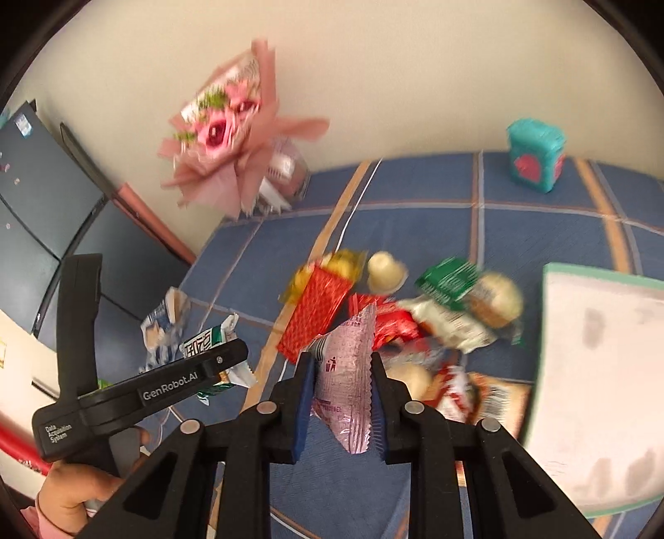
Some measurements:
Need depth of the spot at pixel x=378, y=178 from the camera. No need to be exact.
I'd estimate 42 centimetres.
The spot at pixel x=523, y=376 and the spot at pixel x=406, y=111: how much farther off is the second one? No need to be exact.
21 centimetres, approximately.
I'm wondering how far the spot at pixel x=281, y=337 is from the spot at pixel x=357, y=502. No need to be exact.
approx 21 centimetres
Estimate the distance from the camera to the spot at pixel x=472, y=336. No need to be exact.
Roughly 19 centimetres from the viewpoint.
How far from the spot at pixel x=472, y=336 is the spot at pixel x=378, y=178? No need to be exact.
34 centimetres or so.
